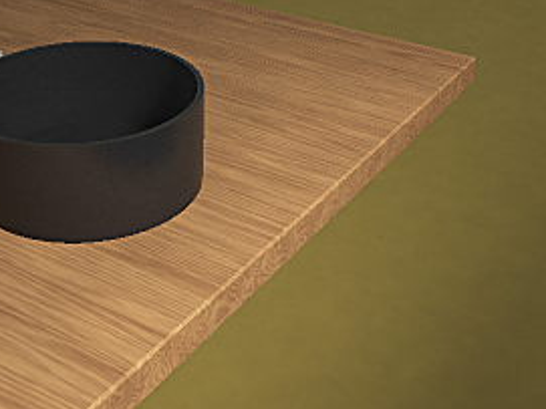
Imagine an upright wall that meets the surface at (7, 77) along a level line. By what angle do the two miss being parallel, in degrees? 1
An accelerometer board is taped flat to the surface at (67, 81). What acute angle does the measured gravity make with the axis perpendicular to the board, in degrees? 89
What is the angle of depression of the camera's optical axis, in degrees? 33
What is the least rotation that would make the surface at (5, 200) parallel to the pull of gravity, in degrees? 2
